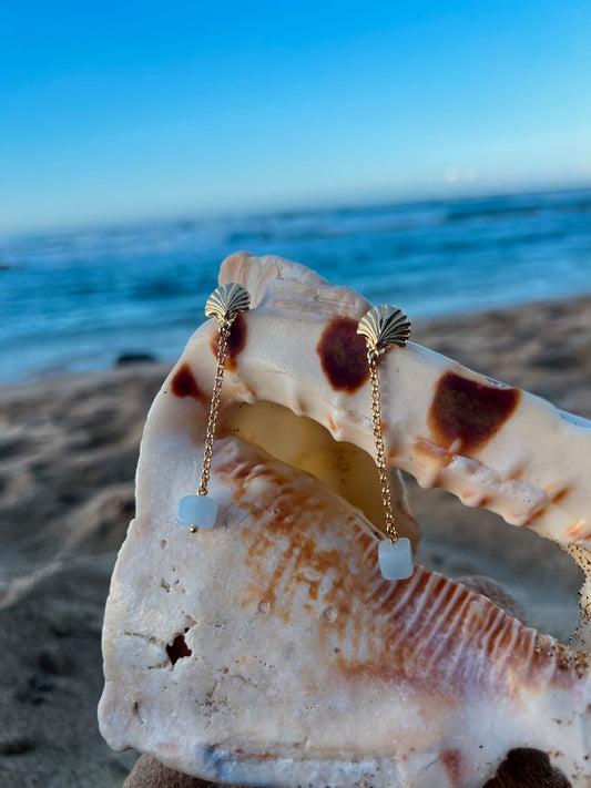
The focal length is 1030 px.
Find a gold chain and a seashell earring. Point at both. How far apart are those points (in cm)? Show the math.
Gold chain: pixel (380, 441), depth ≈ 19.6 cm
Seashell earring: pixel (377, 345), depth ≈ 19.4 cm
Difference across the image ≈ 1.8 cm
Depth difference = 19.6 − 19.4 = 0.2 cm
Total distance = √(difference across the image² + depth difference²) = √(1.8² + 0.2²) = 1.8 cm
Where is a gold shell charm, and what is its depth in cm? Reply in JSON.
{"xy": [385, 327], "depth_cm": 19.4}
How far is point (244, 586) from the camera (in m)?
0.201
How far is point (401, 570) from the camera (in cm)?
19.8
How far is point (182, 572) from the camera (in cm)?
20.6
